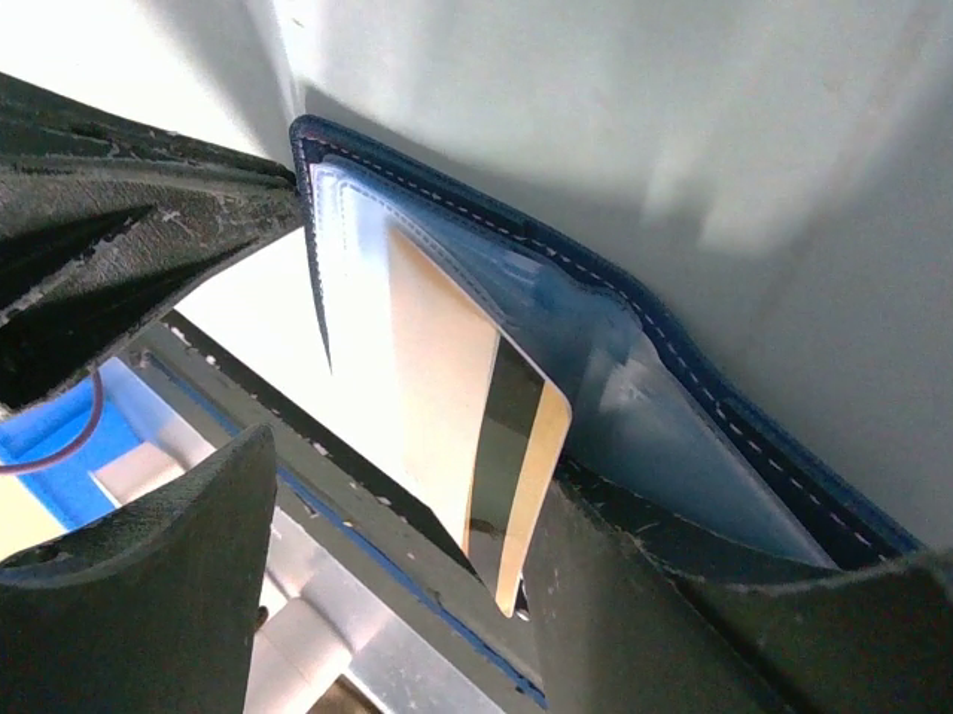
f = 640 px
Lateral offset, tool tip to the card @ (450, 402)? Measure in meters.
0.012 m right
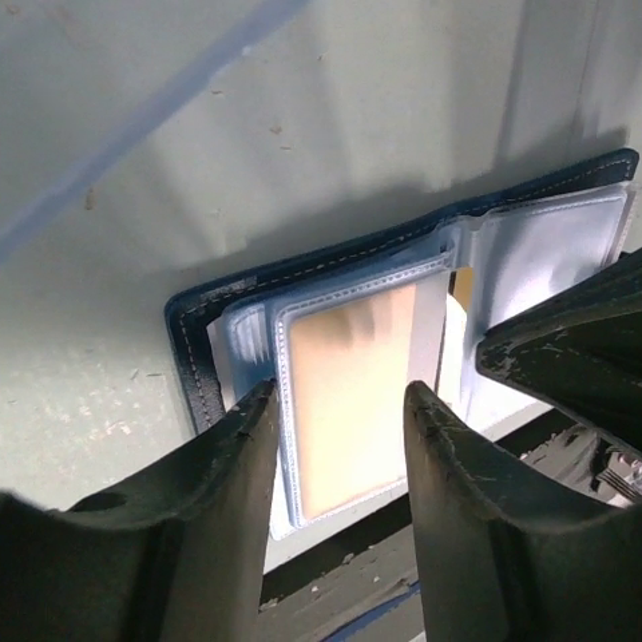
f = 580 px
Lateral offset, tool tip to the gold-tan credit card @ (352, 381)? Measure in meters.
0.003 m right
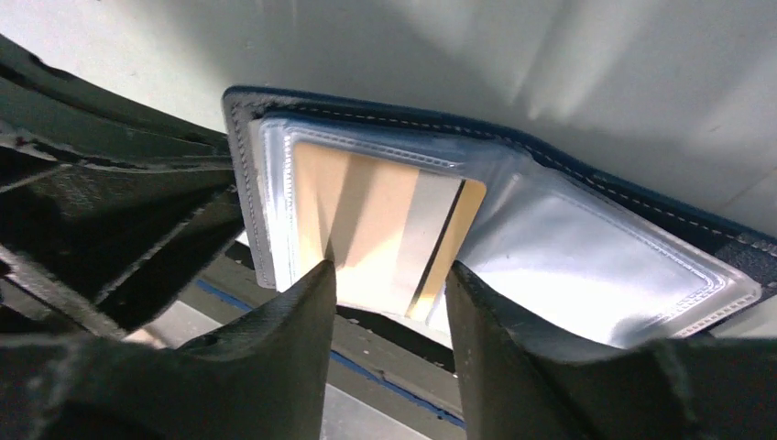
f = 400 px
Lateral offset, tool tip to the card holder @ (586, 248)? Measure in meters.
0.057 m right
